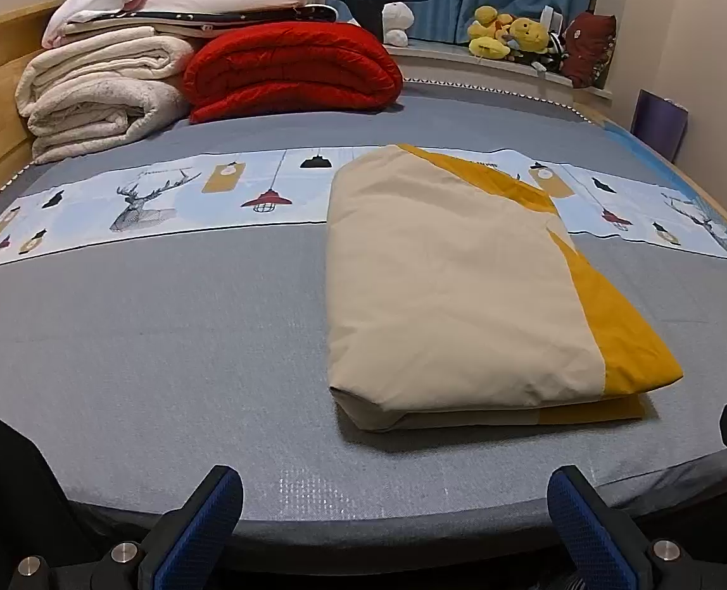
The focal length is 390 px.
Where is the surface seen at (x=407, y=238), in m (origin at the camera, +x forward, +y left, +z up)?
(0.352, -0.039, 0.052)

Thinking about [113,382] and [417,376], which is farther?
[113,382]

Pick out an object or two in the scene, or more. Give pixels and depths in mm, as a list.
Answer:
- bed (130, 372): 330 mm
- printed strip (144, 207): 586 mm

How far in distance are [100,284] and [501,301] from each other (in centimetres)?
47.9

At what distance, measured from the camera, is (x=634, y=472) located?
0.251m

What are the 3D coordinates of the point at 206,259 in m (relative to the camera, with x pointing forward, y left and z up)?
(0.465, 0.197, 0.050)

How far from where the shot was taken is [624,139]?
3.401 feet

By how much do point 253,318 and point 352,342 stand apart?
159mm

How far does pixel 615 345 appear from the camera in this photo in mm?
270

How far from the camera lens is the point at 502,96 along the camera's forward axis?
1.316 meters

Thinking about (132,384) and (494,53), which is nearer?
(132,384)

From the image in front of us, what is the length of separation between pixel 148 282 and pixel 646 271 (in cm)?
69.8

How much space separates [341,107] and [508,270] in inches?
32.48

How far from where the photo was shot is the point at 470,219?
1.250 feet

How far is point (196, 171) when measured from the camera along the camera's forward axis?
68.3 centimetres

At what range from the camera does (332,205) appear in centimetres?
43.2

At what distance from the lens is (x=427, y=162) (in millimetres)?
468

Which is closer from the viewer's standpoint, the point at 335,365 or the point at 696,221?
the point at 335,365
